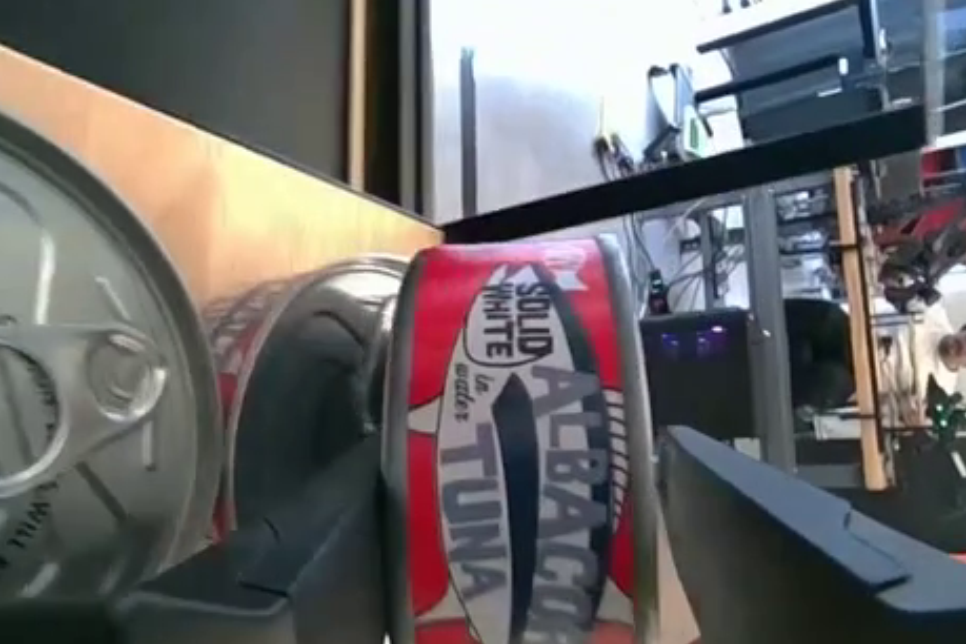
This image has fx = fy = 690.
Q1. Which way must you shift to be aligned with the silver-topped can near column 3, row 381: left or right?
A1. left

Q2. Q: lateral offset of the red-labelled tuna can near column 518, row 485 from the end effector's fingertips.
A2. 0.005 m to the left

